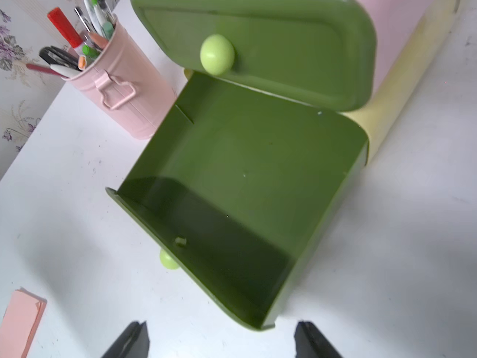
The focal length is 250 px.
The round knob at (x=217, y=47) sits 164 millimeters from the camera.
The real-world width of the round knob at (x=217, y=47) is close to 23 millimeters.
